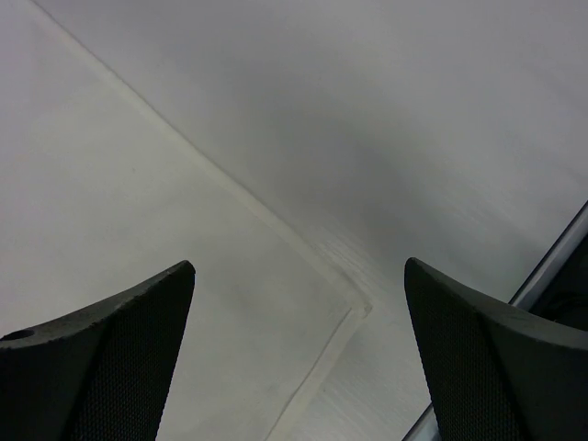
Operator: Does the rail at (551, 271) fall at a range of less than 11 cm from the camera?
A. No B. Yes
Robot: A. No
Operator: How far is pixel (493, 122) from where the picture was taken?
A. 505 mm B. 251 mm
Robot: B. 251 mm
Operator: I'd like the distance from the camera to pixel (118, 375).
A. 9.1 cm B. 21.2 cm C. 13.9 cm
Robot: A. 9.1 cm
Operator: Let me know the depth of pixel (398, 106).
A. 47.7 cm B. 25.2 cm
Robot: B. 25.2 cm
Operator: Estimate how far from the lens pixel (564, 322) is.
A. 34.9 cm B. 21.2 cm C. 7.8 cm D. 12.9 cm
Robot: B. 21.2 cm
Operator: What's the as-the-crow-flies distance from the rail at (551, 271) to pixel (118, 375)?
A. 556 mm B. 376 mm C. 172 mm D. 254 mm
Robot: D. 254 mm
